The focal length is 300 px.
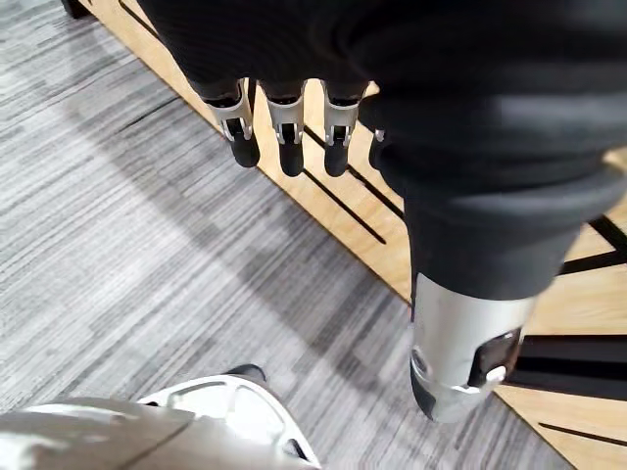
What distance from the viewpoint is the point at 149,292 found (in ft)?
1.800

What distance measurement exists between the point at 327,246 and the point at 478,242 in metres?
0.598

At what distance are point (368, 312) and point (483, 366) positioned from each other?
560 millimetres

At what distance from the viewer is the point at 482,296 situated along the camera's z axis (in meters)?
0.076

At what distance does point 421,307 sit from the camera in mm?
92

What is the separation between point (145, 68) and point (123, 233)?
406mm

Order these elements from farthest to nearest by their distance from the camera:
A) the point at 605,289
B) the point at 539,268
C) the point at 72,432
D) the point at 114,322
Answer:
the point at 114,322 → the point at 605,289 → the point at 72,432 → the point at 539,268

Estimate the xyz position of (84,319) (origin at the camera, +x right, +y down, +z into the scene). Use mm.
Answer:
(-405, 129, 508)

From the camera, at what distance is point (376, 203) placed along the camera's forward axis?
0.478 metres

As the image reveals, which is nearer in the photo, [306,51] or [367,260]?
[306,51]

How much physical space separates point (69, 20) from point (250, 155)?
0.880 metres

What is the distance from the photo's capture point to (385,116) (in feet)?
0.212

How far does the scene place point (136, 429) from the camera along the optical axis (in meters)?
0.161

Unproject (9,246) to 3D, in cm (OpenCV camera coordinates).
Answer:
(-54.4, 0.4, 51.2)

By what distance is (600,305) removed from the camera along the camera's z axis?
0.337 meters

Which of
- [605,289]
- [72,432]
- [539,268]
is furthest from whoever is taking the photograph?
[605,289]

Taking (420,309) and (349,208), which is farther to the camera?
(349,208)

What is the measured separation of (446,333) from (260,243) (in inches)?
22.32

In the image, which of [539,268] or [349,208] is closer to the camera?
[539,268]

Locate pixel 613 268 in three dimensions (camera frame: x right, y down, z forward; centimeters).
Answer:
(29.1, 2.5, 29.4)

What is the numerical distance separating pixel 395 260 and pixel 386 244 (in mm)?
46

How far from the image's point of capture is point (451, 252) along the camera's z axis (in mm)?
73

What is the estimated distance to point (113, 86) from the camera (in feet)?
2.147
